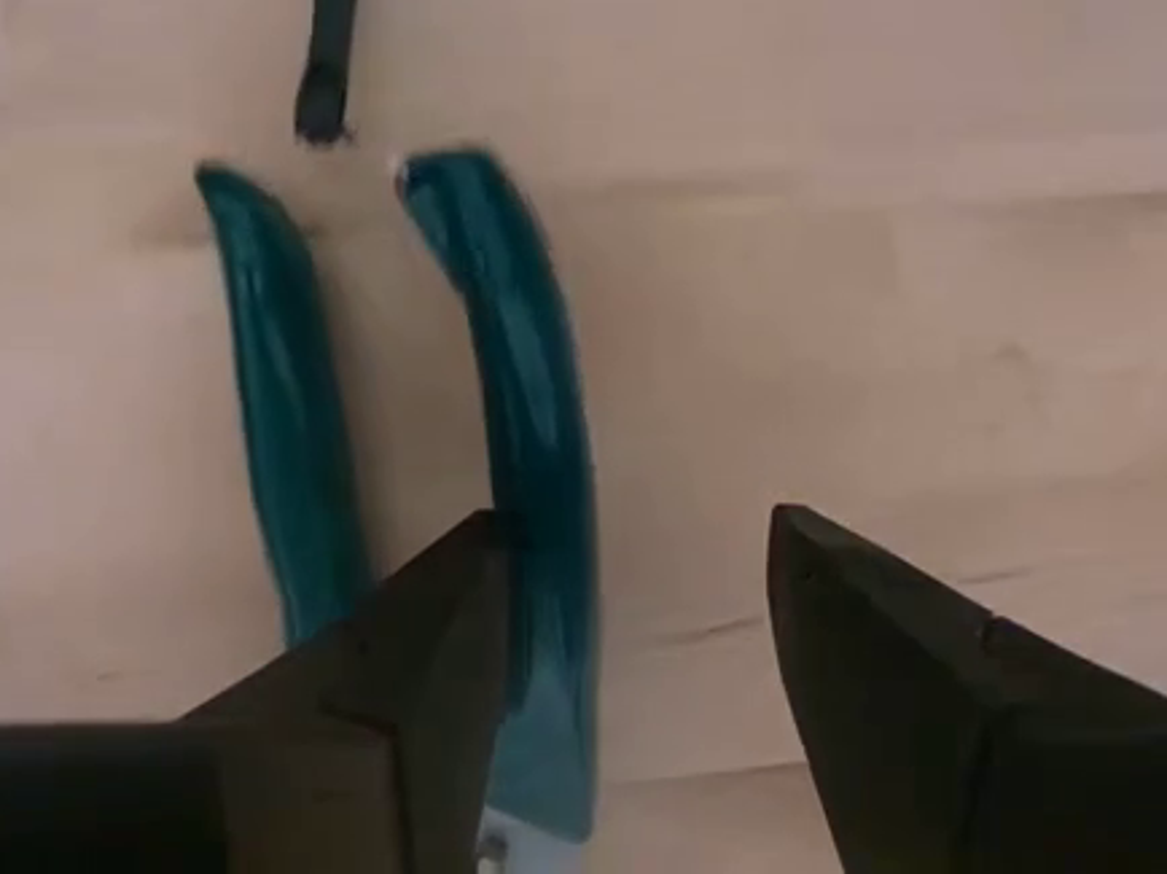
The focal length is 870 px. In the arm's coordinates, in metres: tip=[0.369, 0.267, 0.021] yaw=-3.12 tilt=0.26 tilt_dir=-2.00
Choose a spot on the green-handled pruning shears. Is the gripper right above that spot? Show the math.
Green-handled pruning shears: pixel (514, 418)
Where the gripper would land: (610, 490)
Error right in the image ≈ -0.016 m
Error up in the image ≈ 0.014 m
Image right, in the arm's axes = (cos(yaw), sin(yaw)) = (cos(-3.12), sin(-3.12)) = (-1.000, -0.022)
Image up, in the arm's axes = (-sin(yaw), cos(yaw)) = (0.022, -1.000)
Move = error right × image right + error up × image up = -0.016 × (-1.000, -0.022) + 0.014 × (0.022, -1.000) = (0.016, -0.014) m
New position = tip + move = (0.369, 0.267) + (0.016, -0.014) = (0.385, 0.253) m
Length of the move = √(0.016² + (-0.014)²) = 0.021 m
Lined up (within 0.02 m)? 0.021 ≥ 0.02, so no
